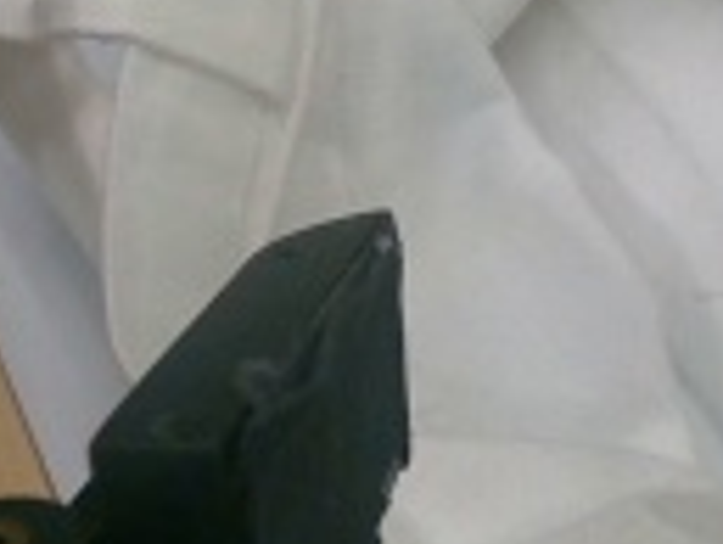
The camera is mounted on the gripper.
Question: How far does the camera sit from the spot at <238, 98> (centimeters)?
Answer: Around 21 cm.

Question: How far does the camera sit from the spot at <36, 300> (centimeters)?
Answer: Around 31 cm.

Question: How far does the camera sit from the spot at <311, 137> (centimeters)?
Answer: Around 23 cm.

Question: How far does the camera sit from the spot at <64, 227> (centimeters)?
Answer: Around 32 cm.

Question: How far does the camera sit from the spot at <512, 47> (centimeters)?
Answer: Around 30 cm.

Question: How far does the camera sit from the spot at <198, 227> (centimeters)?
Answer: Around 20 cm.

